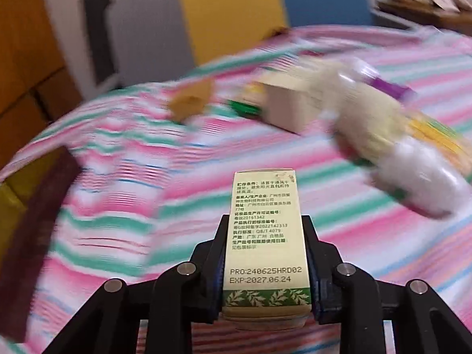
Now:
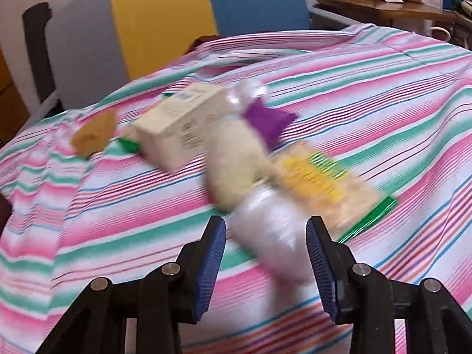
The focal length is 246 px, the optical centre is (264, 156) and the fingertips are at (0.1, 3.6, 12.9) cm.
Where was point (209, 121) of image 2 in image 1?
[328, 89]
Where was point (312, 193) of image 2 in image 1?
[438, 147]
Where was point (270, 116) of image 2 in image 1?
[389, 88]
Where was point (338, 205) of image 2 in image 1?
[459, 157]
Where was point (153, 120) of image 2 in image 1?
[281, 80]
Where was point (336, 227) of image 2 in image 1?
[462, 172]
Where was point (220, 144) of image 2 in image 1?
[366, 100]
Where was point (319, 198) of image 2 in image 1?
[445, 151]
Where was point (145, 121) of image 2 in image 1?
[273, 81]
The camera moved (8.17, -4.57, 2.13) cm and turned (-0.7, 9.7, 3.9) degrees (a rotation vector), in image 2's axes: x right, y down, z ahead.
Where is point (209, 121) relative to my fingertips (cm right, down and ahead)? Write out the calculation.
In image 1: (328, 89)
Lens distortion: too large to triangulate
Depth by eye ≈ 25.4 cm
Right of the camera ≈ -5.9 cm
Down from the camera ≈ -3.7 cm
Offset = (right, down, depth) − fingertips = (-5.9, -3.7, 25.4) − (0.1, 3.6, 12.9) = (-6.0, -7.3, 12.5) cm
Is that point where the fingertips would close? no
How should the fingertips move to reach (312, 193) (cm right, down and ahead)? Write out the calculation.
In image 1: (438, 147)
Lens distortion: too large to triangulate
Depth by eye ≈ 17.2 cm
Right of the camera = (x − centre x) × depth / focal length = (312 − 264) × 17.2 / 246 = 3.4 cm
Down from the camera = (y − centre y) × depth / focal length = (193 − 156) × 17.2 / 246 = 2.6 cm
Offset = (right, down, depth) − fingertips = (3.4, 2.6, 17.2) − (0.1, 3.6, 12.9) = (3.3, -1.0, 4.3) cm
Is that point where the fingertips would close? no
